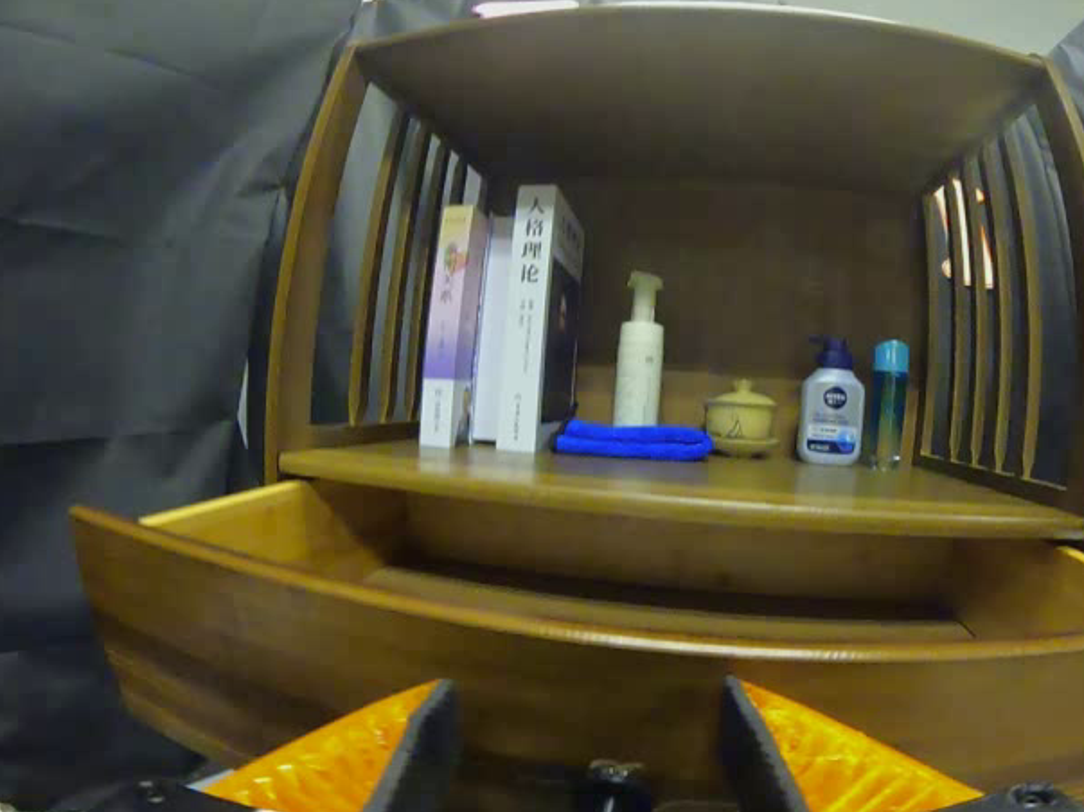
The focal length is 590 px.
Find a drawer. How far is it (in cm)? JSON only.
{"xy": [301, 593], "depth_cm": 17.0}
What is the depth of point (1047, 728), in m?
0.14
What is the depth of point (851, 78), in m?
0.36
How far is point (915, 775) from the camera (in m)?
0.09
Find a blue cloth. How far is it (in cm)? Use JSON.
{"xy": [597, 441], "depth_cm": 50.2}
